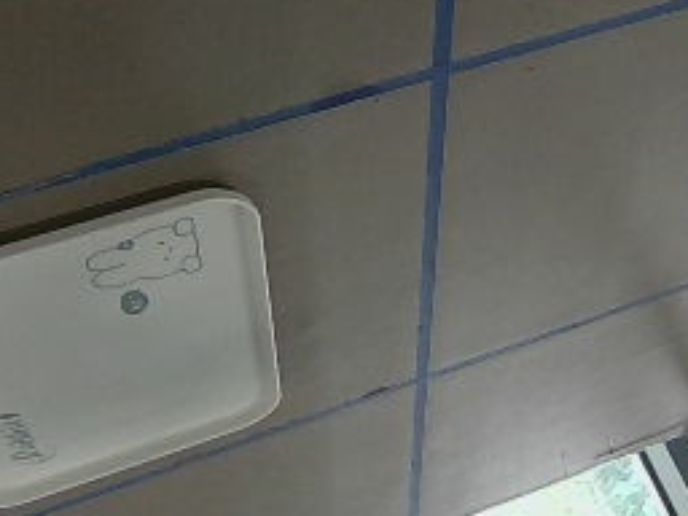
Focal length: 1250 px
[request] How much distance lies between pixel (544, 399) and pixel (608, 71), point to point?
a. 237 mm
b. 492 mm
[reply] b
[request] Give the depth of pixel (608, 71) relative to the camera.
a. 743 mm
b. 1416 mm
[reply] a
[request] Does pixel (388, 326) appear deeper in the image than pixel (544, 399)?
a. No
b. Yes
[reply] a
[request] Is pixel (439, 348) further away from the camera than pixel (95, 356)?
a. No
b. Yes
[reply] b
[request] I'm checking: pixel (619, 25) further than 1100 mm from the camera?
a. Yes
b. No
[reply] b
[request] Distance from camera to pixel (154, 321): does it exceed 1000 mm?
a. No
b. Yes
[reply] a
